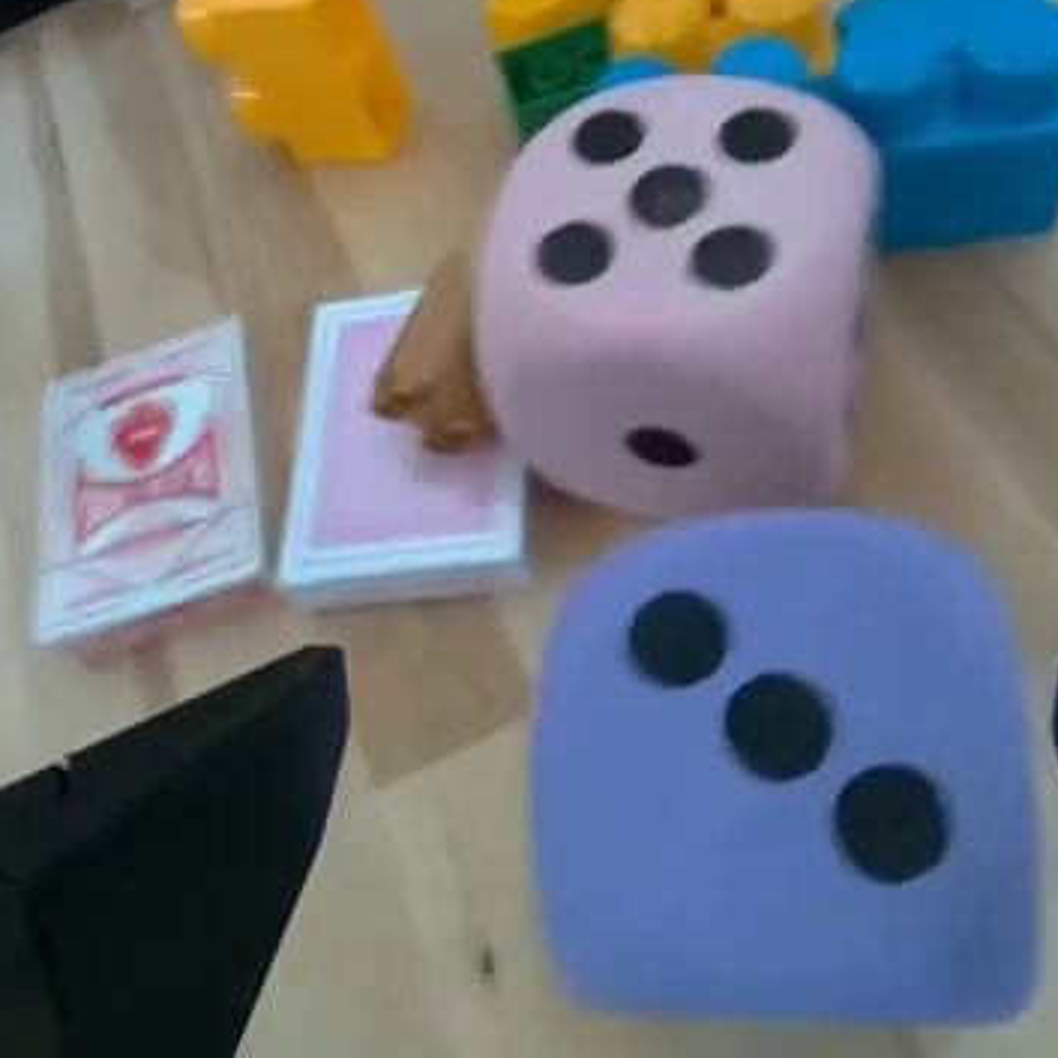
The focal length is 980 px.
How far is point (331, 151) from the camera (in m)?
0.342
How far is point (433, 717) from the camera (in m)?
0.246
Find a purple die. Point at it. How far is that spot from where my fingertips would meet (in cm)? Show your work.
Where the fingertips would meet: pixel (710, 689), depth ≈ 10.9 cm
Purple die: pixel (780, 762), depth ≈ 14.9 cm
Ahead = object depth - fingertip depth = 14.9 - 10.9 = 4.0 cm
Right of the fingertips ≈ 1.5 cm
Down from the fingertips ≈ 1.8 cm
Straight-line distance = sqrt(ahead^2 + right^2 + down^2) = sqrt(4.0^2 + 1.5^2 + 1.8^2) = 4.6 cm
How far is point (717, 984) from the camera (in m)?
0.139
